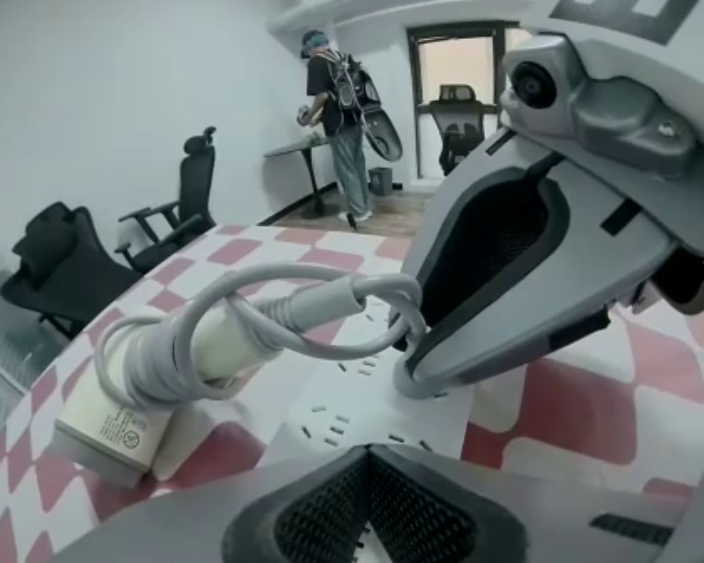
what's the gap in depth from the spot at (545, 381) to the spot at (232, 154)
Roughly is fine.

about 2.1 m

How far apart, point to point, are the red-and-white checked table located at (580, 397) and the spot at (215, 277)? Roughly is fine.

about 0.4 m

I'd like the distance from the camera to the spot at (215, 277). Roughly is fine.

about 0.3 m

I'm trying to tell which is farther from the camera, the spot at (258, 220) or the red-and-white checked table located at (580, 397).

the spot at (258, 220)

distance camera the spot at (240, 154)
Roughly is fine.

about 2.3 m

